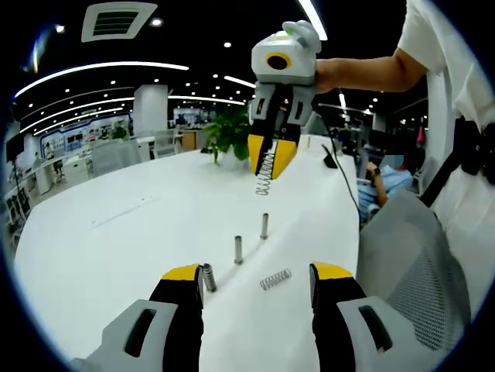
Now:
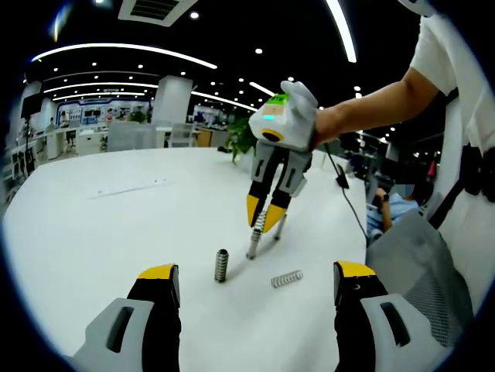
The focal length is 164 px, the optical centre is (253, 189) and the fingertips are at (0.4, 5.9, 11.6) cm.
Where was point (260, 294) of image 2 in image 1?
[250, 298]
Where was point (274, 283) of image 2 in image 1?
[264, 285]
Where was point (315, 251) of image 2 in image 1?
[305, 244]
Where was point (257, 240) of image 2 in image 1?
[241, 247]
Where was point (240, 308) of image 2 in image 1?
[232, 313]
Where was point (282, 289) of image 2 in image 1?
[272, 290]
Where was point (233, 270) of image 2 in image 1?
[223, 277]
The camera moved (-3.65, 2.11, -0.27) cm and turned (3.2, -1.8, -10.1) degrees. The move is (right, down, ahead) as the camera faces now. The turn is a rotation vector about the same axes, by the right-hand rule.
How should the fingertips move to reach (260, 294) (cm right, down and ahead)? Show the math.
Same point in image 1: (250, 298)
Lens distortion: too large to triangulate
Estimated depth ≈ 19.7 cm
Right of the camera ≈ 0.9 cm
Down from the camera ≈ 14.8 cm
From the fingertips = (right, down, depth) - fingertips = (0.9, 14.8, 19.7) - (0.4, 5.9, 11.6) = (0.5, 8.9, 8.1) cm
Between the fingers? no
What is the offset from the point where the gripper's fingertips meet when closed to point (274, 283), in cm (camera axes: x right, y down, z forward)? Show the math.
Same point in image 1: (264, 285)
Lens distortion: too large to triangulate
Estimated depth ≈ 21.4 cm
Right of the camera ≈ 3.2 cm
Down from the camera ≈ 13.9 cm
From the fingertips = (right, down, depth) - fingertips = (3.2, 13.9, 21.4) - (0.4, 5.9, 11.6) = (2.8, 8.0, 9.8) cm
Between the fingers? no
